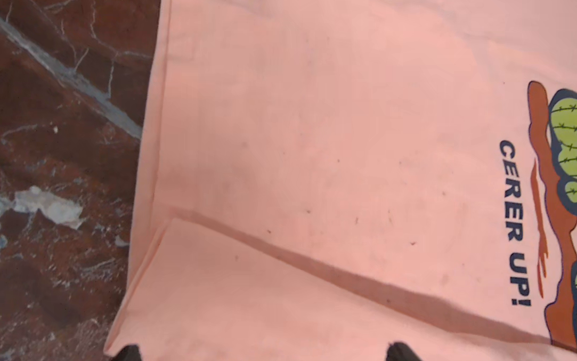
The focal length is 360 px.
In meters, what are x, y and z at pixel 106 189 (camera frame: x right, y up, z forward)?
(-0.093, -0.004, 0.177)

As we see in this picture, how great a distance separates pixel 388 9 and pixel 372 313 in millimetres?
187

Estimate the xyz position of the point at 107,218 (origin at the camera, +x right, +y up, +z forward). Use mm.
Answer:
(-91, -18, 175)

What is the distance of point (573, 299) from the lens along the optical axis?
0.859ft

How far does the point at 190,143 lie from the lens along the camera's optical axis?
0.633 feet

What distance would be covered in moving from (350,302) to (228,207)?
8.5 centimetres

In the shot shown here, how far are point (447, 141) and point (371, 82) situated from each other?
0.065 metres

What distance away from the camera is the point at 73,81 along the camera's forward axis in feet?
0.589

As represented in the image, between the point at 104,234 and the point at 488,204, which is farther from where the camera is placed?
the point at 488,204

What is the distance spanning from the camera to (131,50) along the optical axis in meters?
0.192

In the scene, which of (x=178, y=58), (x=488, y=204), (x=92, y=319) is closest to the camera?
(x=92, y=319)

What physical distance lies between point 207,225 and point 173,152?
0.041 metres

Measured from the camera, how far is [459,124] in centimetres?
25.4

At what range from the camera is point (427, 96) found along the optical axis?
249mm

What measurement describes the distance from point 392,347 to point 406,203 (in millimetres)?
145

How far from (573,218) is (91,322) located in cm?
31.8

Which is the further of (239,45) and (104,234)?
(239,45)

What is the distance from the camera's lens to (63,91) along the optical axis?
0.177 m

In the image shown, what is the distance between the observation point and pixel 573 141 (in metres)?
0.288

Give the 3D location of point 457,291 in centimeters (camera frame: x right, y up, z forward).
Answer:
(10.3, -6.4, 23.2)

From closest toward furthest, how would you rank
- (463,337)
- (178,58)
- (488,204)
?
(178,58) → (463,337) → (488,204)

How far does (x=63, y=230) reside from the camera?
168 millimetres

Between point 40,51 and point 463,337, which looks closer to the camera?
point 40,51
